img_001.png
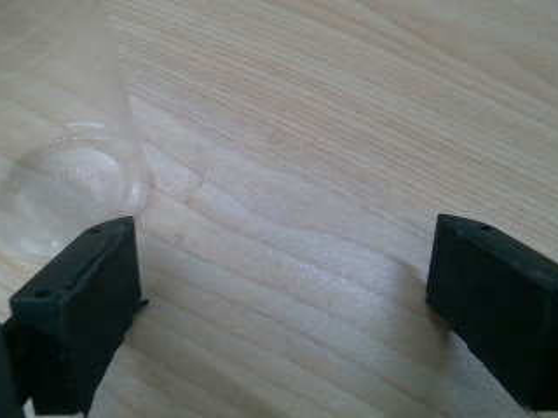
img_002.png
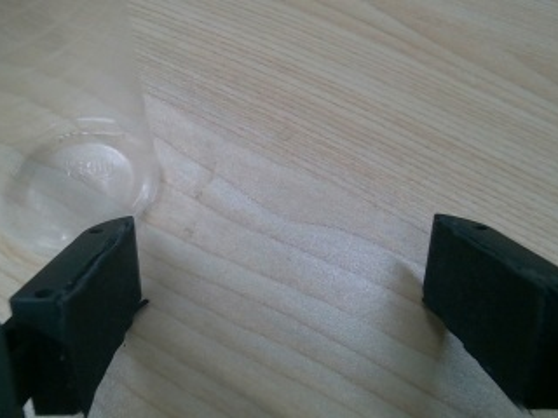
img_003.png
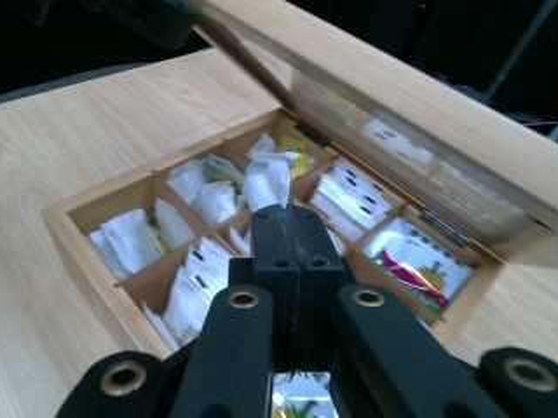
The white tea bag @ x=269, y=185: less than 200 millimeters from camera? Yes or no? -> yes
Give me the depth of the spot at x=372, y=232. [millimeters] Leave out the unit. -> 281
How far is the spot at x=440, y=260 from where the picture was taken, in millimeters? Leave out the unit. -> 278
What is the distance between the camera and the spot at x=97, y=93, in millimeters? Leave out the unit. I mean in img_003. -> 448
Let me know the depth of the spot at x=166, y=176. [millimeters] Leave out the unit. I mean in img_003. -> 286
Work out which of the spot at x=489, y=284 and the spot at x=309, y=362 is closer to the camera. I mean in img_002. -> spot at x=489, y=284
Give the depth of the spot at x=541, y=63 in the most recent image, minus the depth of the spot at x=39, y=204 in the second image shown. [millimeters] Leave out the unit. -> 1748
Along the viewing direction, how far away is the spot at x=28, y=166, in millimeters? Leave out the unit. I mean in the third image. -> 352
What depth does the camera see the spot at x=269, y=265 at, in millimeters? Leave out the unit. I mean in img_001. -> 107
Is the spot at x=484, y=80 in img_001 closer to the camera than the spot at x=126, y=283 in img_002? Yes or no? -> no
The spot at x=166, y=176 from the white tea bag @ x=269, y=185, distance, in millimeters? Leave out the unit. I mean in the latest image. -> 163
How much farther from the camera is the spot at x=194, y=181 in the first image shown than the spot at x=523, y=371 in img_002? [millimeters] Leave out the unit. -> 54
